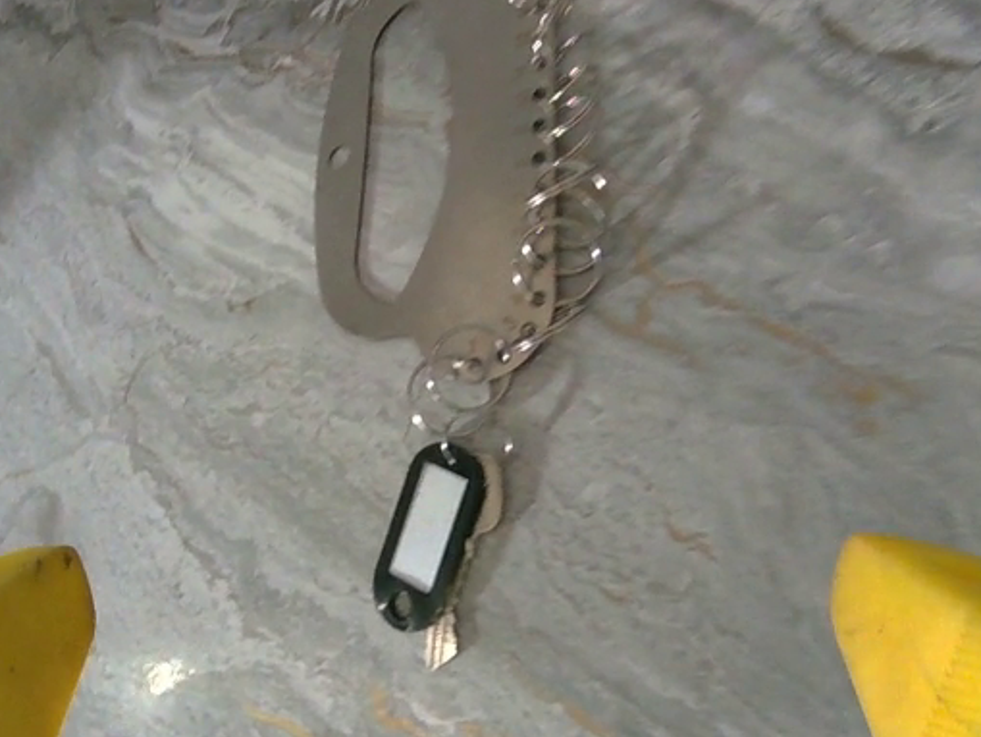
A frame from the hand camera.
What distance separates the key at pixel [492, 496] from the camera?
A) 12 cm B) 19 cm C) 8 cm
B)

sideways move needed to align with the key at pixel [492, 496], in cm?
Right by 1 cm

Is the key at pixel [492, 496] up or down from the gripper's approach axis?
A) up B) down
B)

